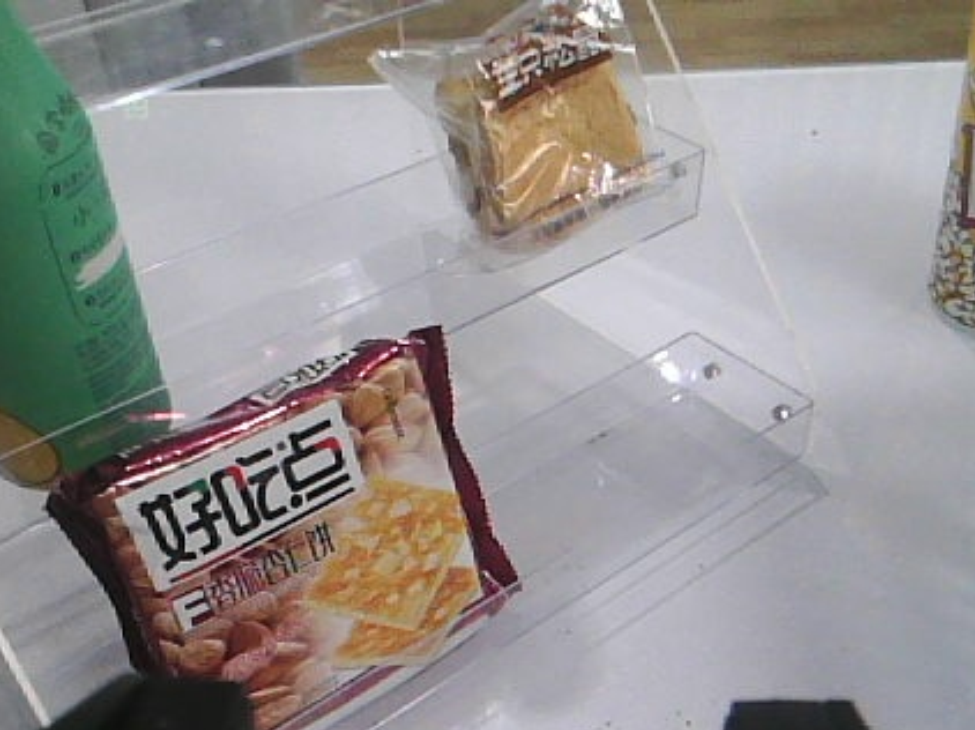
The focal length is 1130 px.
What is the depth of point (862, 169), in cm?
74.2
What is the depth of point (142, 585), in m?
0.360
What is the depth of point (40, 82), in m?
0.319
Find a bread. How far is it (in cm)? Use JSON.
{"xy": [551, 130], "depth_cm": 46.1}
